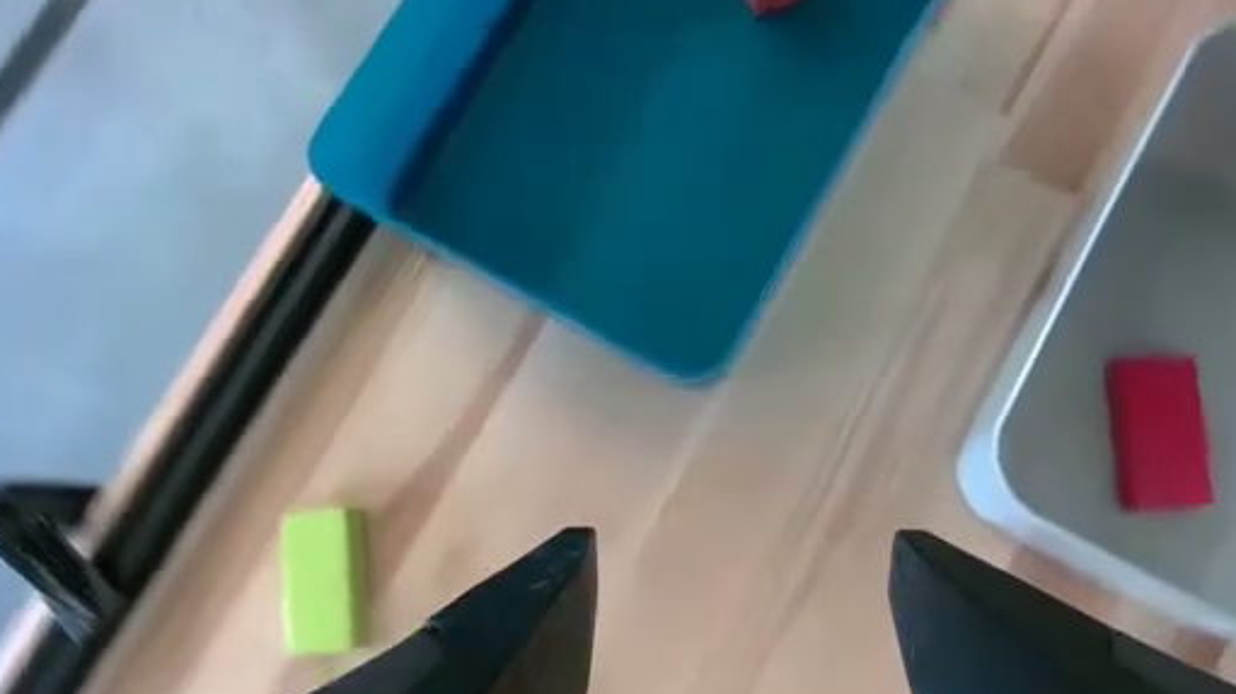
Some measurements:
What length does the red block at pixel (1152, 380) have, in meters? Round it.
roughly 0.06 m

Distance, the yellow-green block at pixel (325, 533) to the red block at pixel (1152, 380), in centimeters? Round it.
roughly 34 cm

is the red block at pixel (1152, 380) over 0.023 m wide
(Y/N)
Y

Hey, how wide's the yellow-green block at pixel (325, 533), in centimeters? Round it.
roughly 3 cm

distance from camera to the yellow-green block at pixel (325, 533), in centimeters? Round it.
roughly 33 cm

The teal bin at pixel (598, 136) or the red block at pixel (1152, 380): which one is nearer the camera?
the red block

